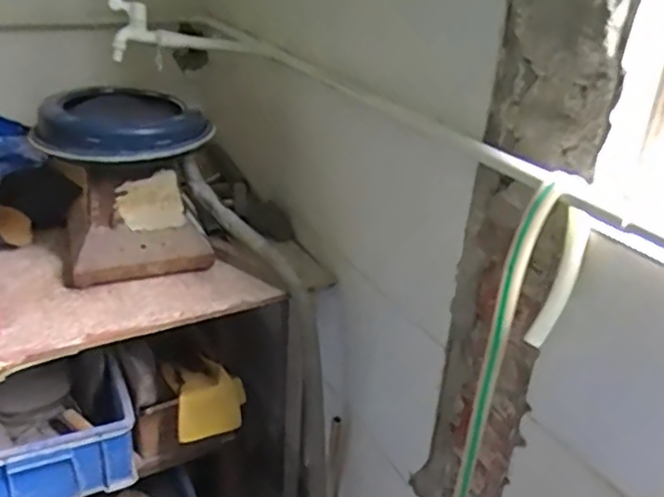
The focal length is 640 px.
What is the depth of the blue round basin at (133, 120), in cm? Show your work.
Edge pixels: (29, 130), (215, 130)
Real size: about 31.7 cm
Size in the image = 215 - 29 = 186 px
Distance = focal length * real size / size in the image = 640 * 31.7 / 186 = 109.1 cm
